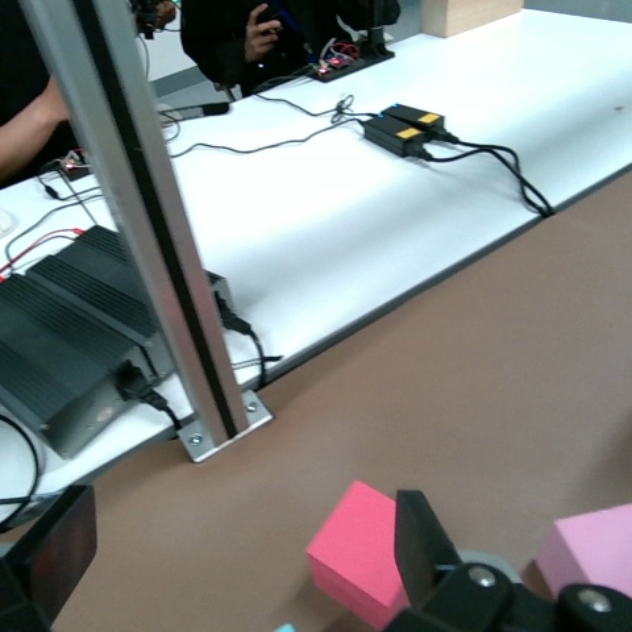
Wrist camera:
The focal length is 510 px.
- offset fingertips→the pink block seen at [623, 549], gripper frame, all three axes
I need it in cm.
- You'd move 21.6 centimetres right, 8.5 centimetres down and 13.0 centimetres forward.
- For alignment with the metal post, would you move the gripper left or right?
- Left!
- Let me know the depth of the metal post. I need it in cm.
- Roughly 23.3 centimetres.
